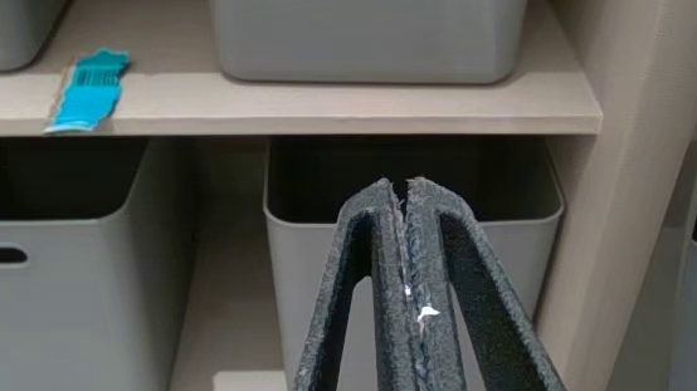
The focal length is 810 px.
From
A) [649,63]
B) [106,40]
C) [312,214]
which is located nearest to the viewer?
[649,63]

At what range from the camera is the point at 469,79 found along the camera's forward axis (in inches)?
24.71

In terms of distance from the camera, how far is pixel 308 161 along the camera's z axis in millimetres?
862

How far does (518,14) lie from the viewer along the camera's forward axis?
1.973 feet

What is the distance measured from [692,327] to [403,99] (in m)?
0.28

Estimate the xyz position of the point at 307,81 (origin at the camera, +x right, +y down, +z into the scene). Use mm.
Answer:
(-32, -88, 635)

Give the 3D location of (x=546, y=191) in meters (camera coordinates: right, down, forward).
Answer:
(0.174, -0.003, 0.726)

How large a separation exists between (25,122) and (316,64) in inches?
8.67

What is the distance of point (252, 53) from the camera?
24.29 inches

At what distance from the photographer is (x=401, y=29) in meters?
0.60

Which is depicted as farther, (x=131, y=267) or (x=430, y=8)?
(x=131, y=267)

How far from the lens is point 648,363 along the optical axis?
2.224 ft

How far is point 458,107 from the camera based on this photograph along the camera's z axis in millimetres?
617

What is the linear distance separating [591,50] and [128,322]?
0.47m

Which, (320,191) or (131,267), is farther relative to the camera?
(320,191)

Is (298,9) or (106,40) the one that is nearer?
(298,9)

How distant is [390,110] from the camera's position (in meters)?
0.61

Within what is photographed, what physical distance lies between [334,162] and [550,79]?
0.913ft

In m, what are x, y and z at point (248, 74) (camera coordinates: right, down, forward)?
(-0.078, -0.092, 0.631)

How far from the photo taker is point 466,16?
0.59 metres

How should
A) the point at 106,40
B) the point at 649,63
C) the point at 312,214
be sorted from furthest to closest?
1. the point at 312,214
2. the point at 106,40
3. the point at 649,63

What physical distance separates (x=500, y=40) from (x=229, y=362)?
511mm

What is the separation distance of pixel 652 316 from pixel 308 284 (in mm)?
285
